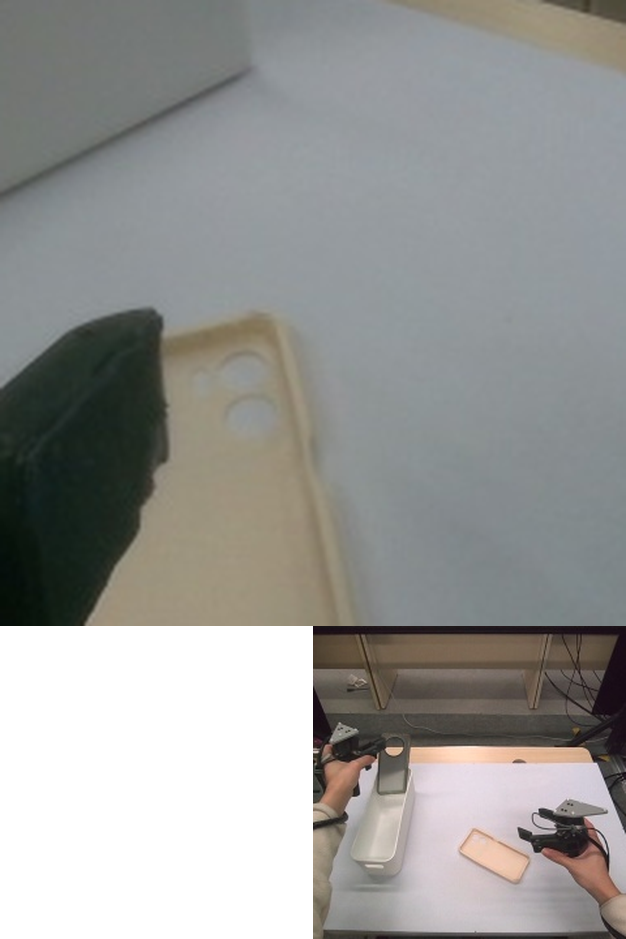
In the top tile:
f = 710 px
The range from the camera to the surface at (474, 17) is 484 mm.
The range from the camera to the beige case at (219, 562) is 211 mm.
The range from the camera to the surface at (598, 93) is 361 mm.
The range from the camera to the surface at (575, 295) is 264 mm.
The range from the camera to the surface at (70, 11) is 334 mm.
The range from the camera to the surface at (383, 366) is 253 mm.
